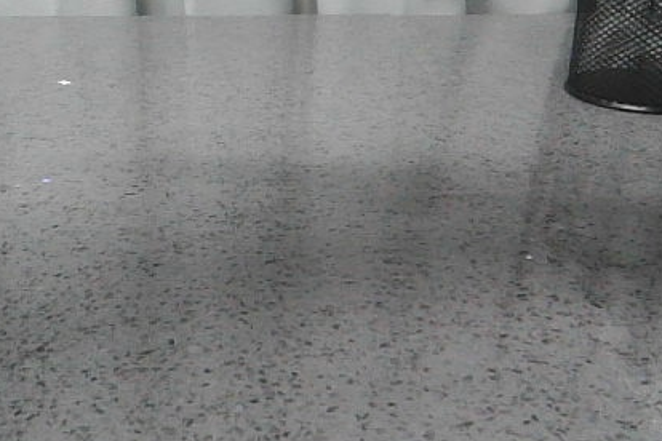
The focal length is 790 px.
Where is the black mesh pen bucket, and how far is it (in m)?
(658, 42), 0.409 m
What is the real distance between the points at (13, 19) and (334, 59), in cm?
29.1
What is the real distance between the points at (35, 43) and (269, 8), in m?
0.220
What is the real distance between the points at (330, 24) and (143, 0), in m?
0.173
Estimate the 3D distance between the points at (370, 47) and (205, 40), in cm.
14.3
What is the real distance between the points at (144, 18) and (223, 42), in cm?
8.5
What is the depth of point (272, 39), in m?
0.687
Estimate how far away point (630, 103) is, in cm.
42.9
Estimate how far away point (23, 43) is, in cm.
72.1
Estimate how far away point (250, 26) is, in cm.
68.0
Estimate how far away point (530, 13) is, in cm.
71.1
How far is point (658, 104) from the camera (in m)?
0.423
